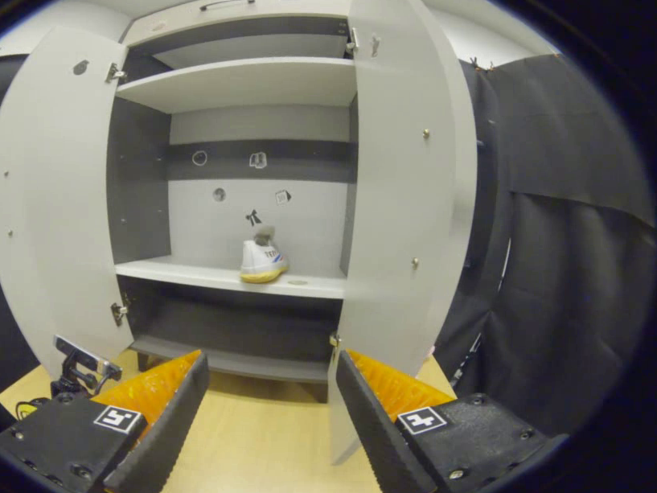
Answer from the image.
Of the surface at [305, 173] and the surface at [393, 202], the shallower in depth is the surface at [393, 202].
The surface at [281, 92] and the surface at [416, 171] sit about 46.7 cm from each other.
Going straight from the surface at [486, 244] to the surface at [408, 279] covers 95.6 cm.
